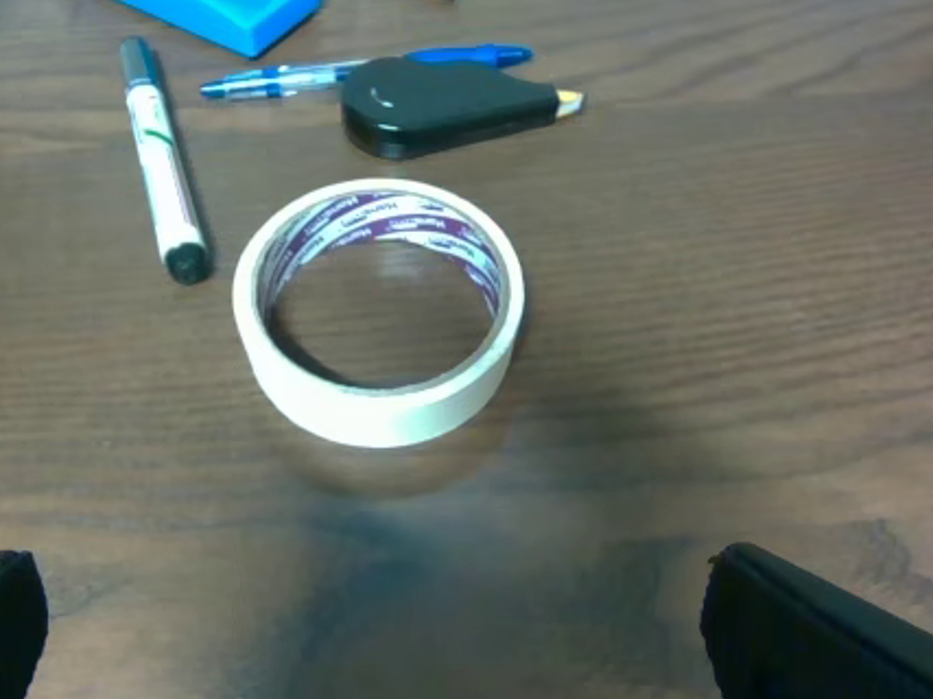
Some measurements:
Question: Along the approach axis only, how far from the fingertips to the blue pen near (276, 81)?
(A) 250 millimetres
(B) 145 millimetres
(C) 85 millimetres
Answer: (A) 250 millimetres

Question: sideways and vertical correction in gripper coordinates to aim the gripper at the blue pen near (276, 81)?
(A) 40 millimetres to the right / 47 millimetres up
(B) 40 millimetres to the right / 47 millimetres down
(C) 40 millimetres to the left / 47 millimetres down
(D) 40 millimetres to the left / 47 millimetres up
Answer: (D) 40 millimetres to the left / 47 millimetres up

